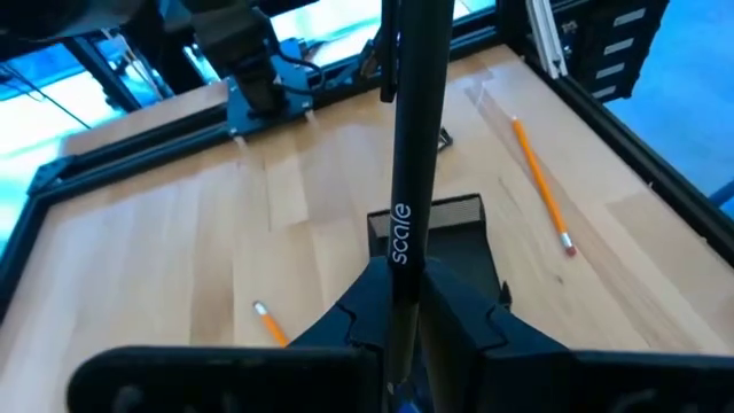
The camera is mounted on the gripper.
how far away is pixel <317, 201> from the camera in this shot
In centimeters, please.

44.3

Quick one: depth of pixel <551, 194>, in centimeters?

37.0

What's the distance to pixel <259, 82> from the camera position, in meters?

0.494

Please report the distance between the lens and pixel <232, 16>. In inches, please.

16.7

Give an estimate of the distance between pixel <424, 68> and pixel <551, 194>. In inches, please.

13.3

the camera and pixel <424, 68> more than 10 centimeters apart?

no

